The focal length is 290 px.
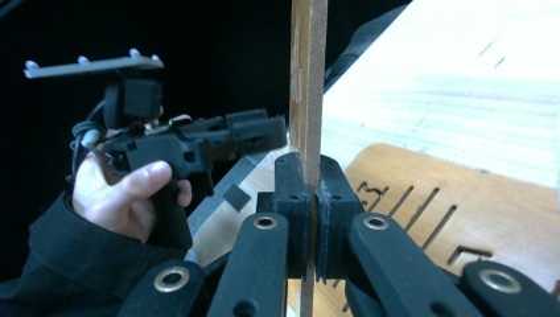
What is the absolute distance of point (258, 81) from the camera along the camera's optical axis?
1278 mm

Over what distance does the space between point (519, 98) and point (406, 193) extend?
0.347 ft

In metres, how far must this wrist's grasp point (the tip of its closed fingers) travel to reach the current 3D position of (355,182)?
0.127

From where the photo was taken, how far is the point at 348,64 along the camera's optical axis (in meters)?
1.659

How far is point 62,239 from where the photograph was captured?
0.191 metres

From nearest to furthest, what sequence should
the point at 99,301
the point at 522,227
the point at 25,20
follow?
the point at 522,227 < the point at 99,301 < the point at 25,20

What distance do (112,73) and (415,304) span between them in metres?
0.227

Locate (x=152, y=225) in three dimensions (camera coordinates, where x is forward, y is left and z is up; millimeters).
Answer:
(239, 106, -56)

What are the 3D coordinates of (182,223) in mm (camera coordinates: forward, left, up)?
(245, 82, -56)

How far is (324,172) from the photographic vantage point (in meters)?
0.098

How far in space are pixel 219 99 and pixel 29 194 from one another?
71.8 centimetres

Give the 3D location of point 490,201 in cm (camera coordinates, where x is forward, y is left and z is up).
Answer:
(15.9, -11.8, -2.4)

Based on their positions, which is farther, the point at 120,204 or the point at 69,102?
the point at 69,102

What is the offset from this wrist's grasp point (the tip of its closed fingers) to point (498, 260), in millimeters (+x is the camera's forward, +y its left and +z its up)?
(27, -99, -44)

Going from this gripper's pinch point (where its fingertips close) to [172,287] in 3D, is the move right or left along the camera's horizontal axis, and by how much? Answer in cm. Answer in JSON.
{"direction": "left", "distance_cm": 3.0}

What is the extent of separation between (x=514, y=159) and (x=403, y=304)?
17.8 cm

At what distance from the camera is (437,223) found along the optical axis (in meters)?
0.169

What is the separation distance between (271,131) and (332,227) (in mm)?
138

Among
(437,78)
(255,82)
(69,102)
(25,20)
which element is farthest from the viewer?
(255,82)

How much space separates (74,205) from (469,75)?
0.333m

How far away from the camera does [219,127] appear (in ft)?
0.881

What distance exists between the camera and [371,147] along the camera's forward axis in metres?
0.244

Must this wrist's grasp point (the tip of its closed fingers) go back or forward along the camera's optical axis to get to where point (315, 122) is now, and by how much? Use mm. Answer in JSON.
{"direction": "back", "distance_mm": 30}

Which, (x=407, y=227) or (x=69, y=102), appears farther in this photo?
(x=69, y=102)

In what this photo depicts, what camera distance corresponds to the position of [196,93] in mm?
1127

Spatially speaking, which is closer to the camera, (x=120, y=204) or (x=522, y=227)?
(x=522, y=227)

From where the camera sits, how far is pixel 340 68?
1.655 meters
